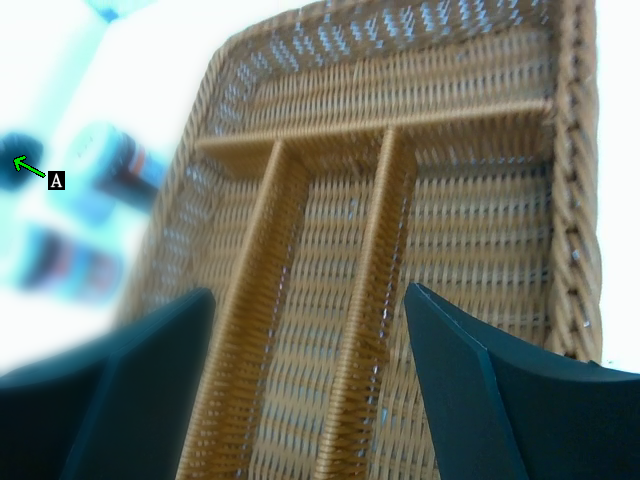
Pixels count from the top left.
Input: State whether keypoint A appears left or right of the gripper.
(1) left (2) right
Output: 1
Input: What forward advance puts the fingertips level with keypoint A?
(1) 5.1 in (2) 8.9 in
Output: 2
